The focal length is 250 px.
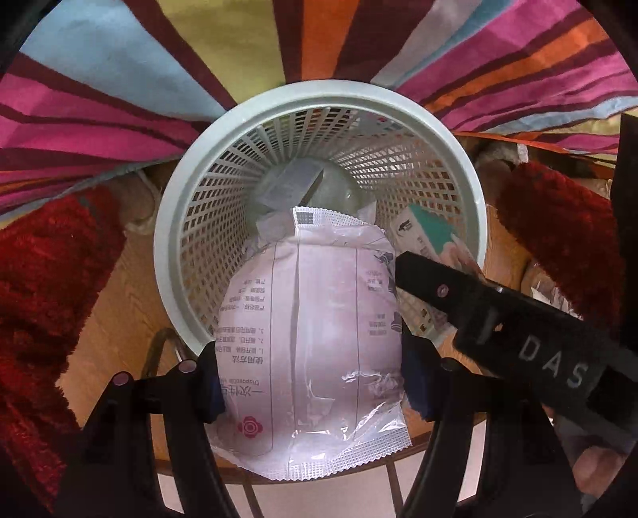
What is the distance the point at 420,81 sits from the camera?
4.20 inches

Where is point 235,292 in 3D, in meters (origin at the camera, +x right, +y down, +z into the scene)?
(-0.030, 0.012, 0.086)

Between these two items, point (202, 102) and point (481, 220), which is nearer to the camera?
point (202, 102)

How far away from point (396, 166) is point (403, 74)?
12.4cm

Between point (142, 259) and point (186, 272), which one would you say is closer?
point (186, 272)

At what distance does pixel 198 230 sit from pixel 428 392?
0.177m

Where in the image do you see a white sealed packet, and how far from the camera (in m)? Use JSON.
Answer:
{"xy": [307, 331], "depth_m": 0.080}

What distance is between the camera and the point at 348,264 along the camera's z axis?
92mm

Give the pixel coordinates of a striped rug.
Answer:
[99, 96]

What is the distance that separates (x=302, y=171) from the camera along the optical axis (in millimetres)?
301

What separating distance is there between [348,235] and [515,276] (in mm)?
649

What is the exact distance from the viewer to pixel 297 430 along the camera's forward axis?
0.070 metres

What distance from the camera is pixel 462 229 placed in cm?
17.8

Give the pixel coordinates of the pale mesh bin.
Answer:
[175,207]

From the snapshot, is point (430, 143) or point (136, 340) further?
point (136, 340)

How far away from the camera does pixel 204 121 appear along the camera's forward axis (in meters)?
0.115

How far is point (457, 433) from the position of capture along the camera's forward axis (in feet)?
0.146

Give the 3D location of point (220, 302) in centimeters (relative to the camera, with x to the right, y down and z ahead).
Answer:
(-8.8, 3.9, 20.7)

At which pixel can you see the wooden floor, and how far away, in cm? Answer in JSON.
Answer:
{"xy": [131, 303], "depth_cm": 38.1}

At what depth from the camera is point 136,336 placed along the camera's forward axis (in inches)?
15.90
